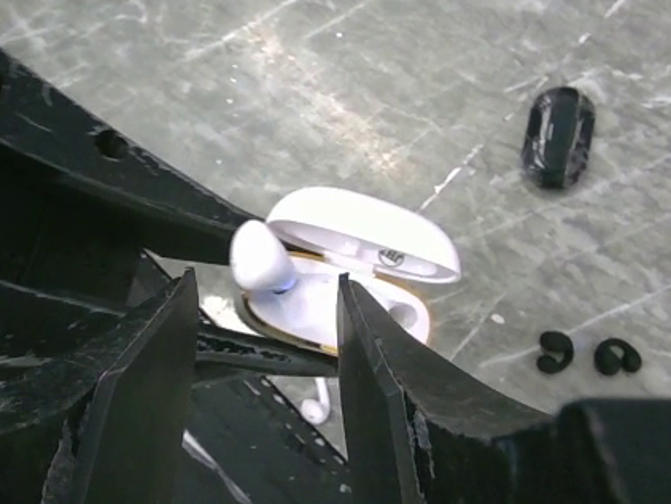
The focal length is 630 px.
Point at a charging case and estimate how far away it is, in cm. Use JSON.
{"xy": [353, 234], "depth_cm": 15.3}
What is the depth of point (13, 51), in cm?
47.8
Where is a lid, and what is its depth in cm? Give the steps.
Position in the image: (388, 239)
Edges: (276, 204), (459, 260)
Size in pixels = √((459 − 276)² + (260 − 204)²) = 191 px
Physical size ≈ 4.9 cm
Distance from the camera = focal length × physical size / size in pixels = 630 × 4.9 / 191 = 16.2 cm
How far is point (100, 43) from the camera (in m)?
0.47
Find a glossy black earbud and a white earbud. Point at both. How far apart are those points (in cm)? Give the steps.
Glossy black earbud: pixel (554, 342), depth ≈ 38.7 cm
White earbud: pixel (261, 263), depth ≈ 15.0 cm
Offset in the image plane ≈ 18.6 cm
Depth offset = 38.7 − 15.0 = 23.7 cm
Straight-line distance = √(offset in the image plane² + depth offset²) = √(18.6² + 23.7²) = 30.1 cm
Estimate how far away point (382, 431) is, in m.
0.08
